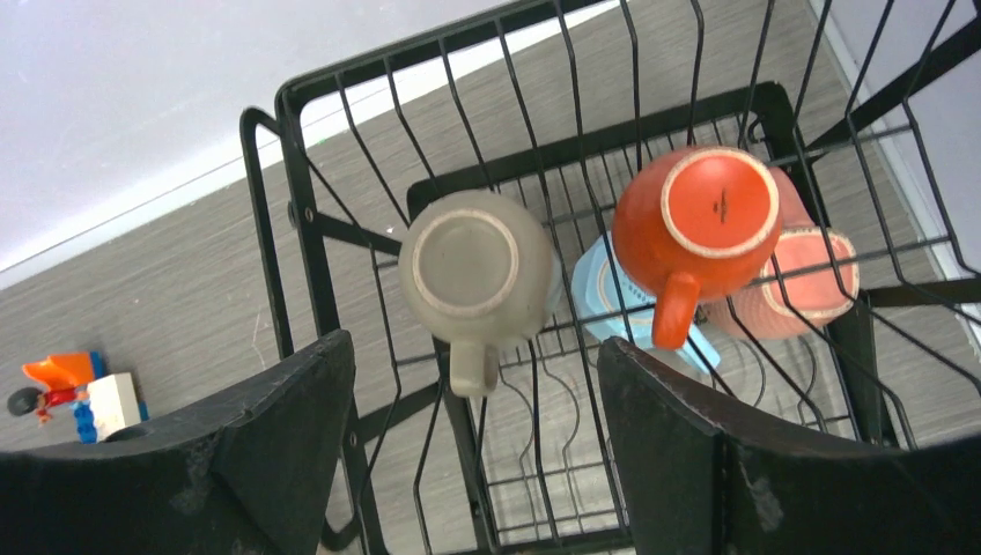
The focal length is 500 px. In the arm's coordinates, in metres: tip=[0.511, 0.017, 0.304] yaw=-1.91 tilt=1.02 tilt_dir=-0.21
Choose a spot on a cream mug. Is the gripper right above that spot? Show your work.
Cream mug: at (478, 260)
Spot straight below the gripper: (499, 345)
Error right in the picture ≈ -0.005 m
Error up in the picture ≈ 0.031 m
Picture right, in the arm's axes = (cos(yaw), sin(yaw)) = (cos(-1.91), sin(-1.91)) = (-0.333, -0.943)
Picture up, in the arm's axes = (-sin(yaw), cos(yaw)) = (0.943, -0.333)
Move = error right × picture right + error up × picture up = -0.005 × (-0.333, -0.943) + 0.031 × (0.943, -0.333) = (0.031, -0.006) m
Target = tip + move = (0.511, 0.017) + (0.031, -0.006) = (0.542, 0.011) m
Length of the move = √(0.031² + (-0.006)²) = 0.032 m
Lined up (within 0.02 m)? 0.032 ≥ 0.02, so no
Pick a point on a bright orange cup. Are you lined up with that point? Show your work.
Bright orange cup: at (696, 219)
Spot straight below the gripper: (499, 345)
Error right in the picture ≈ 0.072 m
Error up in the picture ≈ 0.043 m
Picture right, in the arm's axes = (cos(yaw), sin(yaw)) = (cos(-1.91), sin(-1.91)) = (-0.333, -0.943)
Picture up, in the arm's axes = (-sin(yaw), cos(yaw)) = (0.943, -0.333)
Move = error right × picture right + error up × picture up = 0.072 × (-0.333, -0.943) + 0.043 × (0.943, -0.333) = (0.017, -0.082) m
Target = tip + move = (0.511, 0.017) + (0.017, -0.082) = (0.528, -0.065) m
Length of the move = √(0.017² + (-0.082)²) = 0.084 m
Lined up (within 0.02 m)? 0.084 ≥ 0.02, so no
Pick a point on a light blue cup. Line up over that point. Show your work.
Light blue cup: at (594, 289)
Spot straight below the gripper: (499, 345)
Error right in the picture ≈ 0.039 m
Error up in the picture ≈ 0.034 m
Picture right, in the arm's axes = (cos(yaw), sin(yaw)) = (cos(-1.91), sin(-1.91)) = (-0.333, -0.943)
Picture up, in the arm's axes = (-sin(yaw), cos(yaw)) = (0.943, -0.333)
Move = error right × picture right + error up × picture up = 0.039 × (-0.333, -0.943) + 0.034 × (0.943, -0.333) = (0.019, -0.048) m
Target = tip + move = (0.511, 0.017) + (0.019, -0.048) = (0.530, -0.031) m
Length of the move = √(0.019² + (-0.048)²) = 0.052 m
Lined up before the move (within 0.02 m)? 0.052 ≥ 0.02, so no
